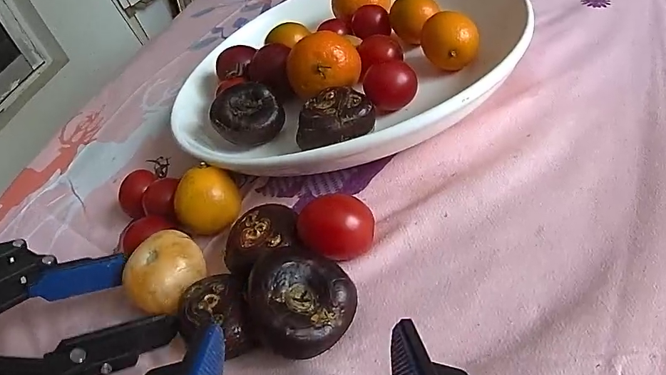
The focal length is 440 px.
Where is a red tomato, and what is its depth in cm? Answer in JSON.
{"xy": [335, 224], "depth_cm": 18.5}
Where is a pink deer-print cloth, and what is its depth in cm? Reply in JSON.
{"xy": [644, 240], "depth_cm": 14.0}
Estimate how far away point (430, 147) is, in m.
0.222
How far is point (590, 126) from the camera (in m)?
0.191
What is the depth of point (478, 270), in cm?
16.8
